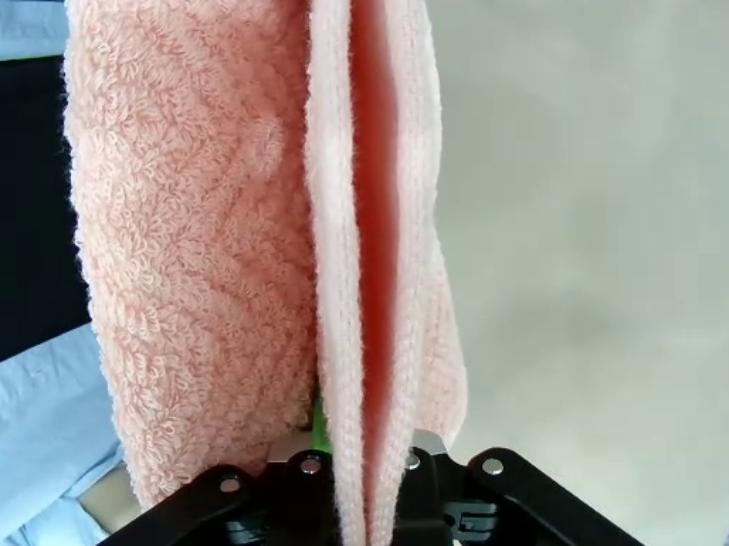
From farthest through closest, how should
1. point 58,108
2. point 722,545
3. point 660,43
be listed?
1. point 722,545
2. point 660,43
3. point 58,108

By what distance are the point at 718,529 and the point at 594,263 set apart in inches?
16.51

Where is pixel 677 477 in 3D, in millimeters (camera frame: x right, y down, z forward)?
(365, 240, 490)

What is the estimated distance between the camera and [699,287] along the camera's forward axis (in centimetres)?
43.5

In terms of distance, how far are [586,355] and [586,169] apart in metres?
0.185

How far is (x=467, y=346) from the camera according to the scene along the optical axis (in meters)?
0.511

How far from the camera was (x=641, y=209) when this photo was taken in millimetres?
433

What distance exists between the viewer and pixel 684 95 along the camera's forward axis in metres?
0.394

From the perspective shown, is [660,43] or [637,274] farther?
[637,274]

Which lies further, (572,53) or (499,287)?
(499,287)

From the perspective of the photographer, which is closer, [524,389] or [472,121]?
[472,121]

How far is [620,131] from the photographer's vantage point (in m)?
0.420

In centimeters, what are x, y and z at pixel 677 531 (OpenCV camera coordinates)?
(39.5, 32.7, 50.6)

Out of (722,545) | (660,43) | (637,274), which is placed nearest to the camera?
(660,43)

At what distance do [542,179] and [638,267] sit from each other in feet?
0.423

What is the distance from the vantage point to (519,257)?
1.559 ft

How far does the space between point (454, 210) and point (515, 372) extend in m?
0.178

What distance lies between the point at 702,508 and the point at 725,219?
358mm

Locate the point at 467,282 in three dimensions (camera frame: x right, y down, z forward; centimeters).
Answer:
(10.0, 1.0, 49.4)

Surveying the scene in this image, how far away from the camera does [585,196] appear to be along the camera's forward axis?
0.445 metres

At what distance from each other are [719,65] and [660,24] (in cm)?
7.1

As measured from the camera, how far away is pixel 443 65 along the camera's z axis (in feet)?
1.457

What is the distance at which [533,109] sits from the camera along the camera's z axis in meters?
0.436
